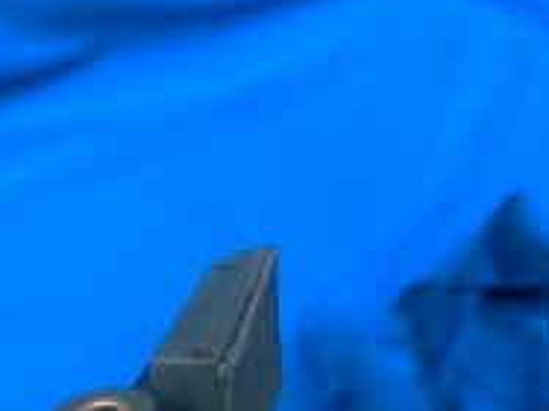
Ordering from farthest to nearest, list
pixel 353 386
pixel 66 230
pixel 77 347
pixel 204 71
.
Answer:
1. pixel 204 71
2. pixel 66 230
3. pixel 77 347
4. pixel 353 386

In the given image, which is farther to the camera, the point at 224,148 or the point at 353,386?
the point at 224,148

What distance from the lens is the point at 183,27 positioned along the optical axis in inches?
7.44

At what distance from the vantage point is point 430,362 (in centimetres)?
12.7

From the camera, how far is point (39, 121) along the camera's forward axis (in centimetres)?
17.7

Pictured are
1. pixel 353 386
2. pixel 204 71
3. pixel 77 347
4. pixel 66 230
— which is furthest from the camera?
pixel 204 71

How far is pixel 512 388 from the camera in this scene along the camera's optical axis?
0.399 ft

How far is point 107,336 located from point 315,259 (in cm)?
4.9

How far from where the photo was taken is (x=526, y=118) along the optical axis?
171mm

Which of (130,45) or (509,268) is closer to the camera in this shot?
(509,268)

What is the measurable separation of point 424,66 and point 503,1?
0.04m

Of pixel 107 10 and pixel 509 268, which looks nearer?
pixel 509 268

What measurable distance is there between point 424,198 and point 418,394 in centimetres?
5.9

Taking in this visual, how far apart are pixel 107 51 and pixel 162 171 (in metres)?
0.04

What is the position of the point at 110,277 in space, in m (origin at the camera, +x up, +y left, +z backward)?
(-0.017, 0.037, -0.152)

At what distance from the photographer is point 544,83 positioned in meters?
0.18

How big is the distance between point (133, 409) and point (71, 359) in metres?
0.08

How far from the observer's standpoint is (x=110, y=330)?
0.14 meters

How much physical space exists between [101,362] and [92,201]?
4.5cm

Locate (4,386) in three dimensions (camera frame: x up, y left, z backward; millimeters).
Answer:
(-39, 57, -141)

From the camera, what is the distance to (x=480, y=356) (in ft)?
0.42

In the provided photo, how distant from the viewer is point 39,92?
0.593 ft

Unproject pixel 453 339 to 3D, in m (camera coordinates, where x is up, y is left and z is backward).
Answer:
(-0.029, -0.039, -0.132)
